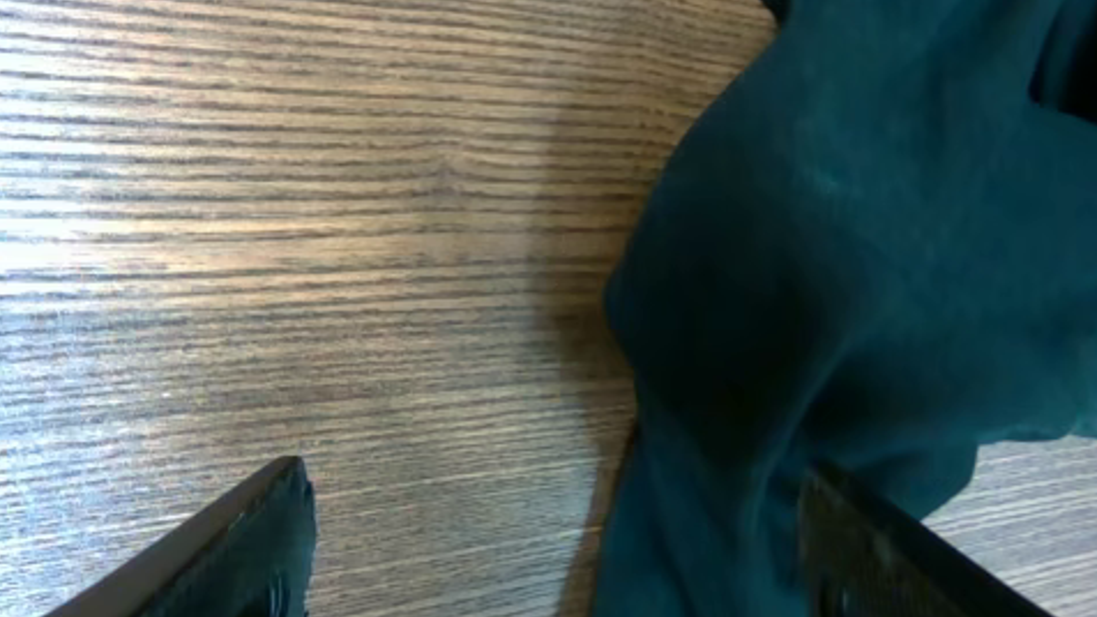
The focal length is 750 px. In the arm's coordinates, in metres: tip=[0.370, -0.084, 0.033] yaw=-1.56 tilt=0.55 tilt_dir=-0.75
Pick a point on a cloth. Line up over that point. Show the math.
Cloth: pixel (957, 261)
Going straight down, the gripper lands at: (453, 393)
Offset right in the picture ≈ 0.111 m
Offset up in the picture ≈ 0.022 m
Picture right, in the arm's axes = (cos(yaw), sin(yaw)) = (cos(-1.56), sin(-1.56)) = (0.011, -1.000)
Picture up, in the arm's axes = (-sin(yaw), cos(yaw)) = (1.000, 0.011)
Move = offset right · picture right + offset up · picture up = 0.111 · (0.011, -1.000) + 0.022 · (1.000, 0.011) = (0.023, -0.111) m
Target = tip + move = (0.370, -0.084) + (0.023, -0.111) = (0.393, -0.195) m
Distance to move = √(0.023² + (-0.111)²) = 0.113 m
Already lined up (within 0.02 m)? 0.113 ≥ 0.02, so no
